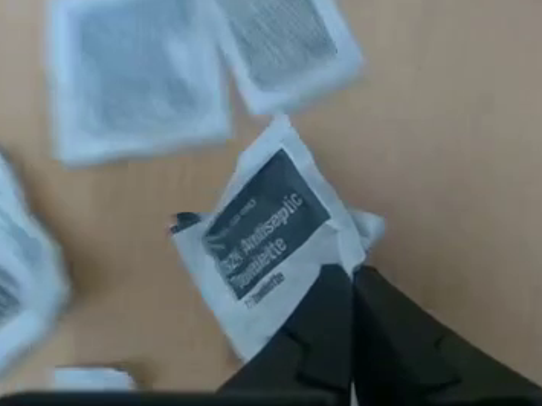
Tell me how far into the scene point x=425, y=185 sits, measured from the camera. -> About 11.6 centimeters
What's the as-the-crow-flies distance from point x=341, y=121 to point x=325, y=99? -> About 0.7 centimeters
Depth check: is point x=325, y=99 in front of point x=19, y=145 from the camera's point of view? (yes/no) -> Yes
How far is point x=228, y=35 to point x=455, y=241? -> About 7.6 centimeters
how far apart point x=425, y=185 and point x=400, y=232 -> About 1.3 centimeters
